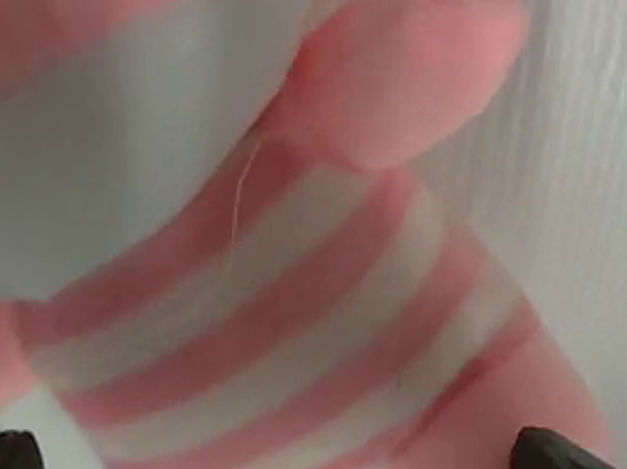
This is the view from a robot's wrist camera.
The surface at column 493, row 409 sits 157 mm from the camera.
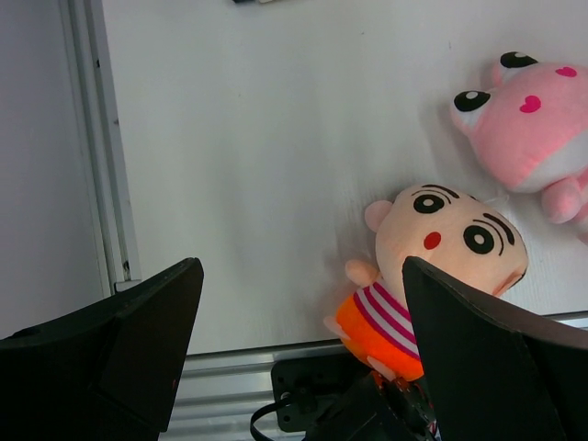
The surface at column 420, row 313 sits 127 mm from the camera.
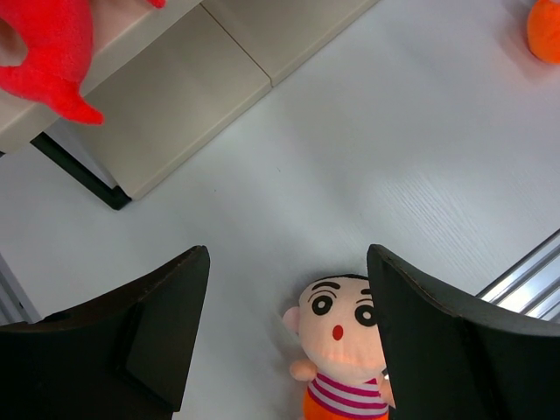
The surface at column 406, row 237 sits 428 mm from the camera.
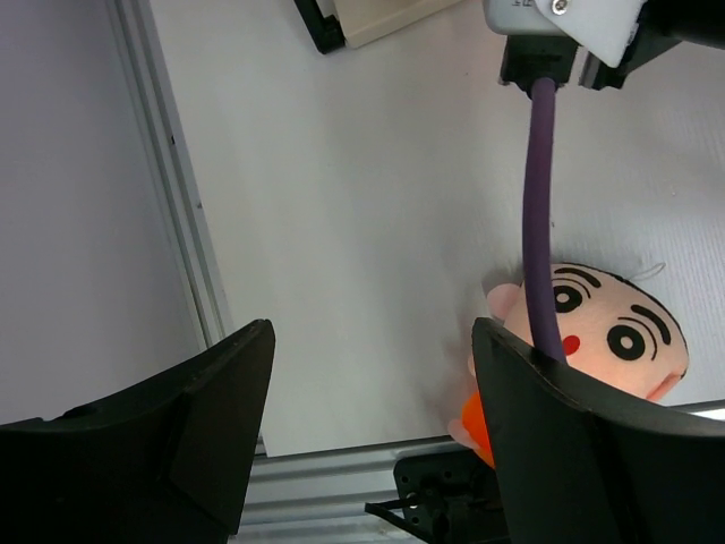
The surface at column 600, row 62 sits 178 mm from the camera.
